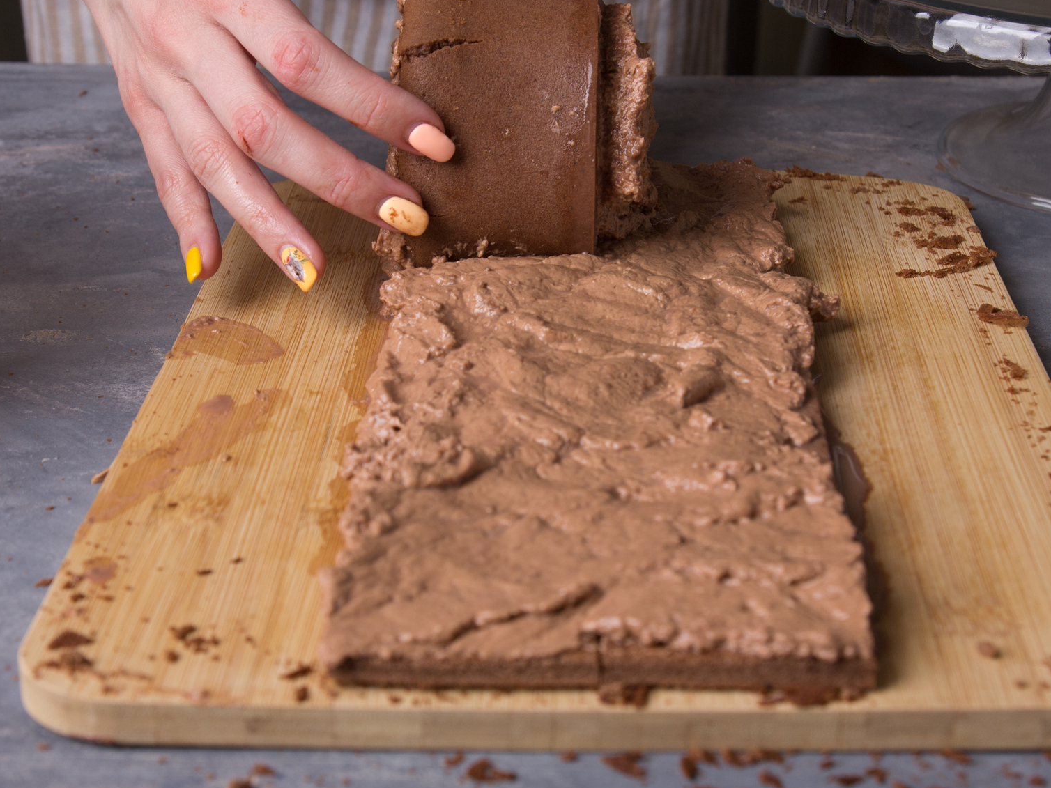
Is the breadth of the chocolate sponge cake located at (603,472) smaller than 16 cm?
Yes
